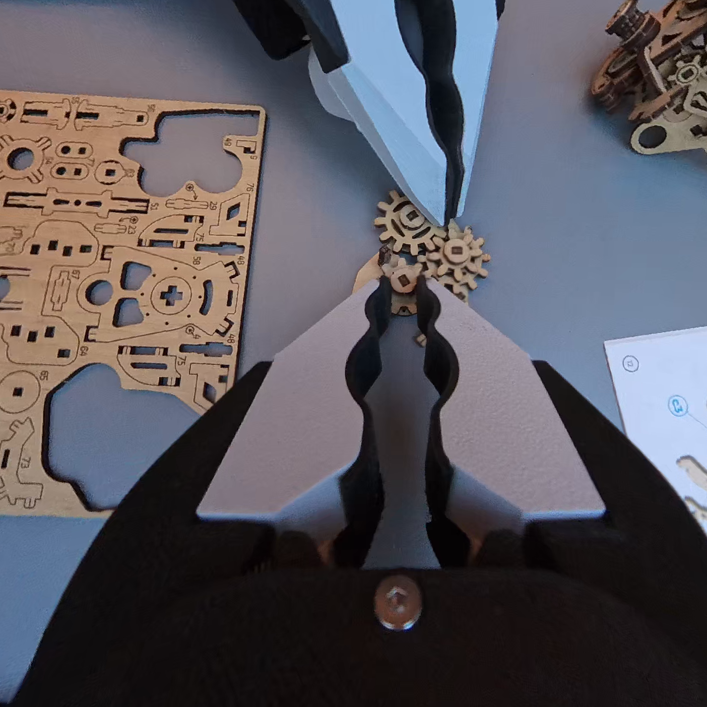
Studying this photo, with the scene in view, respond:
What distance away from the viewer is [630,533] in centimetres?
5.9

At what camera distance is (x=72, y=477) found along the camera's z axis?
0.542 feet

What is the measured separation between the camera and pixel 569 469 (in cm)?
6.8

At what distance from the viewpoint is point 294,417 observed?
8.5cm

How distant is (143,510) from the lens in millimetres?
72

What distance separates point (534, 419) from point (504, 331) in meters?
0.085

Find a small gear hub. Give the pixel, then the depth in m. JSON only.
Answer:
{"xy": [402, 280], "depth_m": 0.159}

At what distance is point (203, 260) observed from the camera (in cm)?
16.8

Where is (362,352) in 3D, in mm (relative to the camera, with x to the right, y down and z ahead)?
(3, -1, 103)

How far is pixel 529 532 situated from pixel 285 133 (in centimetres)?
17.5

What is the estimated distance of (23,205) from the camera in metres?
0.177

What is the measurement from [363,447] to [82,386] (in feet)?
0.449

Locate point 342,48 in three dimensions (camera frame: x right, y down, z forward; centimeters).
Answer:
(-0.2, -8.3, 10.5)

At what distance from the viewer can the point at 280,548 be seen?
63 mm
